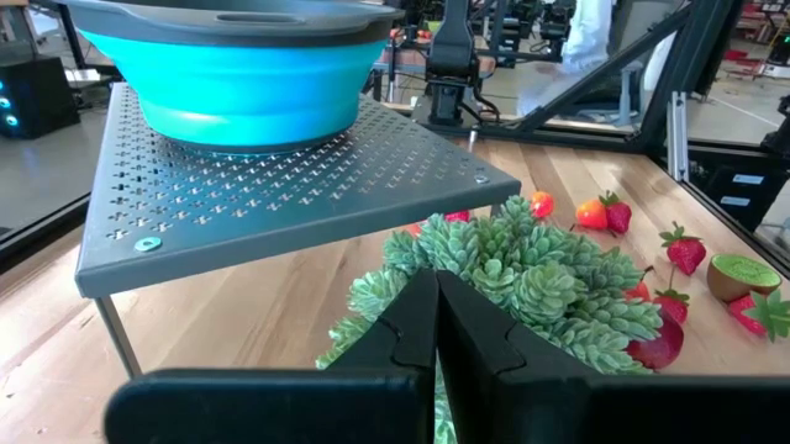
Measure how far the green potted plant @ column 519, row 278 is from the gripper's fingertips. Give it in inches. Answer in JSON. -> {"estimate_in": 2.6}
